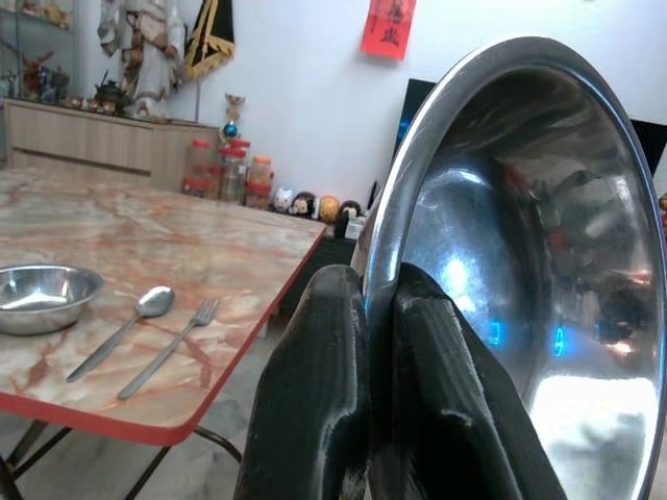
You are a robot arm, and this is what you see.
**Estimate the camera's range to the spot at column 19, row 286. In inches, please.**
18.2 inches.

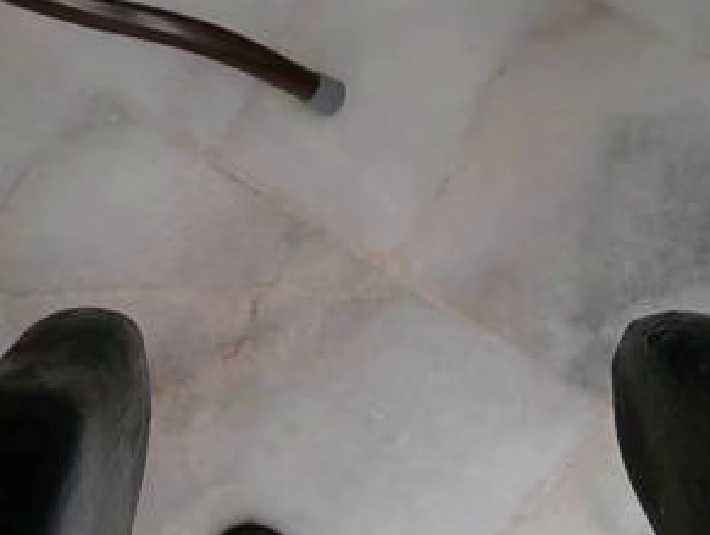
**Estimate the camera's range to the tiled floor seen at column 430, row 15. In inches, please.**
28.4 inches.

